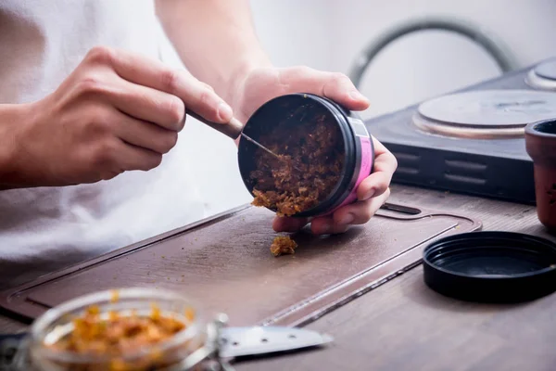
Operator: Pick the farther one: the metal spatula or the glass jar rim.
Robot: It's the metal spatula.
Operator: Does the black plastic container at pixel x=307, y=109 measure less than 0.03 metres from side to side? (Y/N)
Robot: N
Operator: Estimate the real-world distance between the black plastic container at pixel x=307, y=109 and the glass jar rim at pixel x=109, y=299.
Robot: It comes to 0.243 metres.
